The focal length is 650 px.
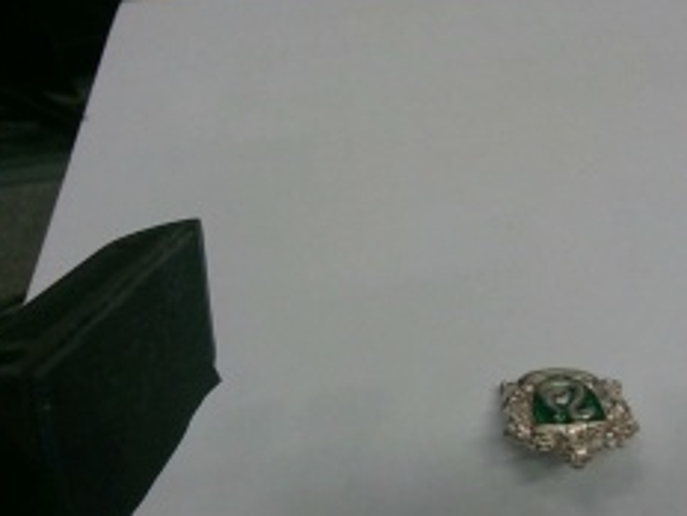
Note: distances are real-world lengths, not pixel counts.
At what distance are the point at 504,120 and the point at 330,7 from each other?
0.501 ft

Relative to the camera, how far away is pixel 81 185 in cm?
28.3

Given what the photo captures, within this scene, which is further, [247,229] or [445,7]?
[445,7]

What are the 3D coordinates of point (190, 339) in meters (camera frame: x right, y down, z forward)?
(-0.020, 0.011, 0.090)

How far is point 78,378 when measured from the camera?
6.9 centimetres

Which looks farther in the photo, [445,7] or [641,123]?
[445,7]

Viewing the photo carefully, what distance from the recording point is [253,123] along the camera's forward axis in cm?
29.8

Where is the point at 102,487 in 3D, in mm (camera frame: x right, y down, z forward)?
(-25, 24, 73)

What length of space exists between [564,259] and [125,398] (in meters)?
0.17

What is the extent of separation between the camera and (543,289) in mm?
209

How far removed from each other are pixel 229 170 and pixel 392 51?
115 mm

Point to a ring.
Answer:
(570, 413)

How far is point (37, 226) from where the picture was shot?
4.971ft

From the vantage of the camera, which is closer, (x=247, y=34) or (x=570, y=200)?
(x=570, y=200)

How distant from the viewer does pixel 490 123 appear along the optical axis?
0.28 m

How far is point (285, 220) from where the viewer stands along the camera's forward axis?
0.25 meters

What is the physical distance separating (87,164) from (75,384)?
0.24 m

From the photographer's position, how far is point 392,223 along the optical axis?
0.24 meters
